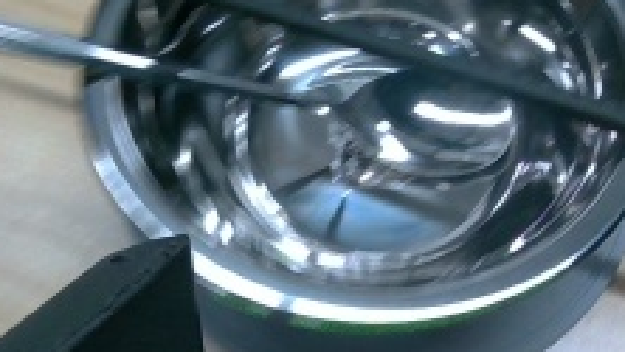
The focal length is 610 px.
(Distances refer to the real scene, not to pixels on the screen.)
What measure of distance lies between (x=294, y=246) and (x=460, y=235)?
46 mm

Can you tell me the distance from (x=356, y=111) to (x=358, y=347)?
0.221 feet

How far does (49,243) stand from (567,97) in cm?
14.6

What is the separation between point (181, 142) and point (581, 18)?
0.111 m

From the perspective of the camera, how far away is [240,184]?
175mm

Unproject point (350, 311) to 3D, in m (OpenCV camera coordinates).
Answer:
(0.008, 0.027, 0.121)

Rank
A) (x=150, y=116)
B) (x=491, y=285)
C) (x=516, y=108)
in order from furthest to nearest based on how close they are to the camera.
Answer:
1. (x=516, y=108)
2. (x=150, y=116)
3. (x=491, y=285)

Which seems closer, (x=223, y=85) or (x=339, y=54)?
(x=223, y=85)

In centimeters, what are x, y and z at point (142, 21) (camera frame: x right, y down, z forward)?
(-4.0, -3.7, 16.2)

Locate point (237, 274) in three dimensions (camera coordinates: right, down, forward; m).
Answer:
(-0.014, 0.020, 0.125)

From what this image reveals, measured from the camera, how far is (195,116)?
6.74 inches

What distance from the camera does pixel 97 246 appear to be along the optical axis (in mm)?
185

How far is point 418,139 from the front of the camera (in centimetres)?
17.6

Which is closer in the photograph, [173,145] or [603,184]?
[603,184]

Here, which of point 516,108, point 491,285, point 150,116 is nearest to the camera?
point 491,285

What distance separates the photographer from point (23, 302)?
0.179 meters

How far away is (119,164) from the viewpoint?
0.453 ft

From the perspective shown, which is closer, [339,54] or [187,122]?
[187,122]

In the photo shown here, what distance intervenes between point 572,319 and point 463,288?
0.059m

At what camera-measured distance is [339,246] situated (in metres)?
0.172

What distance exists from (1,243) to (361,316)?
0.117 meters

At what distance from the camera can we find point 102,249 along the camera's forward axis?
0.607 feet

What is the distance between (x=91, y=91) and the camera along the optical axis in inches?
5.81
